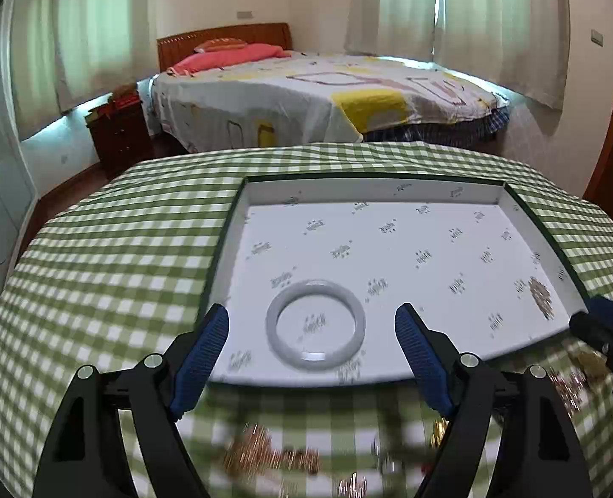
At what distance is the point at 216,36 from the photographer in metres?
1.667

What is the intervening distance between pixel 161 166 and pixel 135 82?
1860mm

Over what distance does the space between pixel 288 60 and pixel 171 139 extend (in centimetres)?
116.8

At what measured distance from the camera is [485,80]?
102.1 centimetres

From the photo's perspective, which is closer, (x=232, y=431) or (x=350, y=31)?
(x=232, y=431)

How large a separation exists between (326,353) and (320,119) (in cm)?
42.5

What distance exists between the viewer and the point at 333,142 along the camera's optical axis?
460 millimetres

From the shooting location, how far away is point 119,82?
134.7cm

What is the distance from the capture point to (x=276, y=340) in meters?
0.167

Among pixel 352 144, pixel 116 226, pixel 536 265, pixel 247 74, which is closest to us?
pixel 536 265

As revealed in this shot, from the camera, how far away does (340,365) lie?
0.158 meters

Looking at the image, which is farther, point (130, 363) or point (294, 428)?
point (130, 363)

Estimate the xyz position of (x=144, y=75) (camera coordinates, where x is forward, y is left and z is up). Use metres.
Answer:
(1.448, 1.310, 1.368)

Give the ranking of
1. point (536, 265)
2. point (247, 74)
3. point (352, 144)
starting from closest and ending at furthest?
point (536, 265), point (352, 144), point (247, 74)

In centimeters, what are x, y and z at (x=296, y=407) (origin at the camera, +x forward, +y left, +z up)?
(14.0, 0.7, -9.8)

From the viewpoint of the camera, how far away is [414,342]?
90 millimetres

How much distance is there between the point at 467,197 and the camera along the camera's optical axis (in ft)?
0.916

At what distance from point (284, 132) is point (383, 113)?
0.743 feet

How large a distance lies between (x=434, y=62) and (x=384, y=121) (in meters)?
1.400

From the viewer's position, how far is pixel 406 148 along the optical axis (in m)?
0.434

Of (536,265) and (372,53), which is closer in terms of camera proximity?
(536,265)

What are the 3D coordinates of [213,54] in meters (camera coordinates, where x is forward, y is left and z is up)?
(1.461, 0.709, 1.439)

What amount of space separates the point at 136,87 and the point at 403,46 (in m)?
1.955
